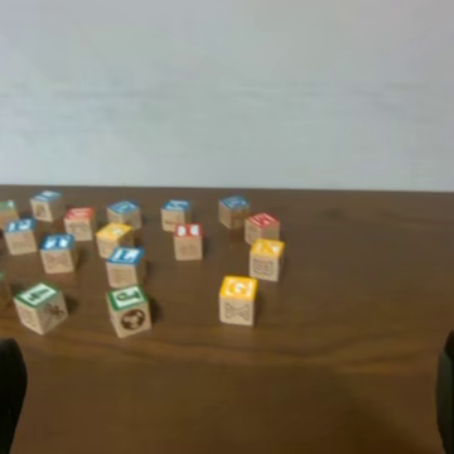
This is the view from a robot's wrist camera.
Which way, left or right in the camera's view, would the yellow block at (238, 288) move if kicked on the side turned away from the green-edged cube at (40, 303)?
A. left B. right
A
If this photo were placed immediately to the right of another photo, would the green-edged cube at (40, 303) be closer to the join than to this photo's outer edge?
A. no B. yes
B
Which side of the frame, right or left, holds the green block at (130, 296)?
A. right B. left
B
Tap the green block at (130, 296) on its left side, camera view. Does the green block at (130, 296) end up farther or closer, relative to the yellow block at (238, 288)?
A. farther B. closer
B
